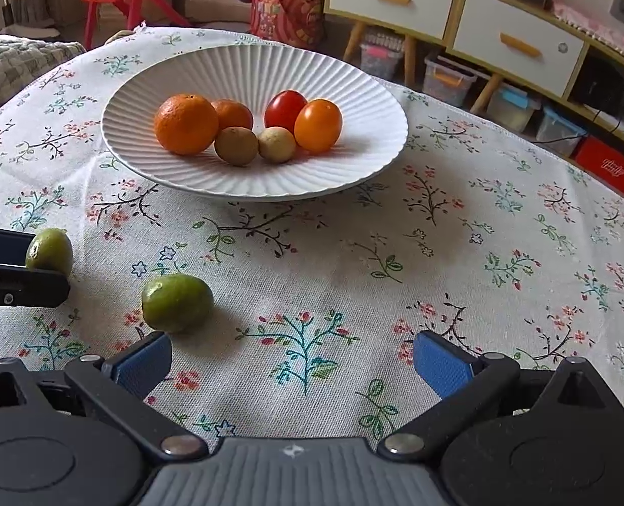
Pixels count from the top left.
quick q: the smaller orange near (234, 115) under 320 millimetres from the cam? Yep
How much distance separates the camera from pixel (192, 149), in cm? Approx. 21.5 centimetres
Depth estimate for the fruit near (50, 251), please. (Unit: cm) Approx. 15.4 centimetres
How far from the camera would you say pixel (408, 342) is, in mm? Approx. 182 millimetres
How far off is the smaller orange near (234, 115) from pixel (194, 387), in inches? Approx. 6.8 inches
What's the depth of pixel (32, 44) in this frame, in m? Approx. 0.328 metres
